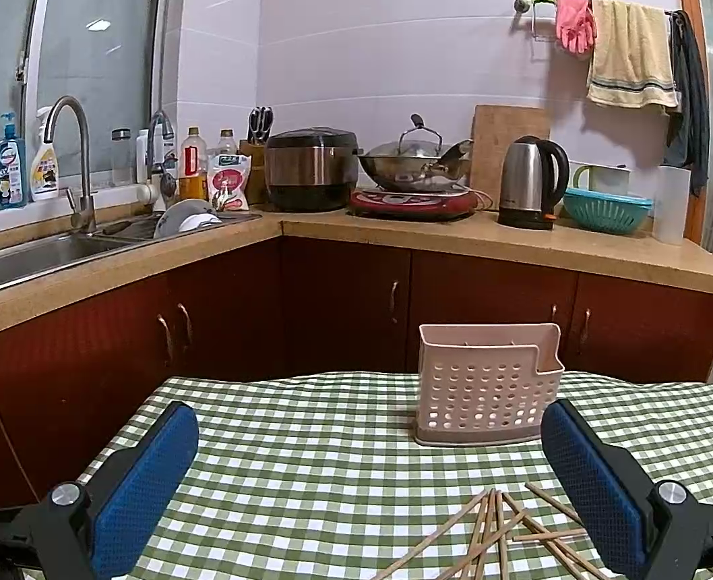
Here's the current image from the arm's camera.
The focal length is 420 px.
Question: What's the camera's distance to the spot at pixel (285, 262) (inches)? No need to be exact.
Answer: 42 in

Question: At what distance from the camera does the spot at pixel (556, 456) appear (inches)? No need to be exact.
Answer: 4 in

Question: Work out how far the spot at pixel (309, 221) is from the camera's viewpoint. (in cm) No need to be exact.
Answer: 102 cm

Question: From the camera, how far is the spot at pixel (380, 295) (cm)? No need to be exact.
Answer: 98 cm

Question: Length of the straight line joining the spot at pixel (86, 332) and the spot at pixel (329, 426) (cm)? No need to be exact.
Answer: 43 cm

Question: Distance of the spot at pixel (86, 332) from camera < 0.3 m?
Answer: No

